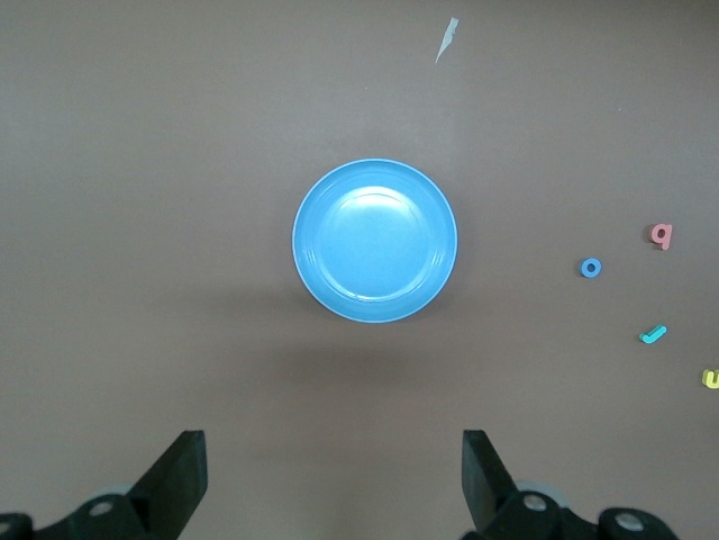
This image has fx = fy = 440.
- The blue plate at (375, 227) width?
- Maybe 7.7 in.
